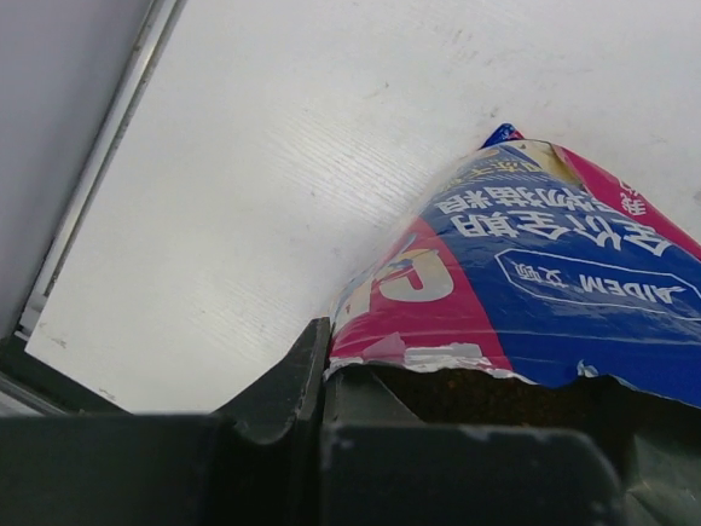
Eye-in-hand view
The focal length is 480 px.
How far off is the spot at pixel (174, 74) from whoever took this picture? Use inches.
17.1 inches
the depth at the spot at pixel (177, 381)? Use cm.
45.9 centimeters
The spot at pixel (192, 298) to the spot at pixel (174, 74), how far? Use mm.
206 millimeters
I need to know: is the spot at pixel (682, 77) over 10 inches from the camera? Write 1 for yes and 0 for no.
1
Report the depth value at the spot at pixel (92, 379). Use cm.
46.5 centimeters
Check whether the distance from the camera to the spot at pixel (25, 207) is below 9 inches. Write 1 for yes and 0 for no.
0
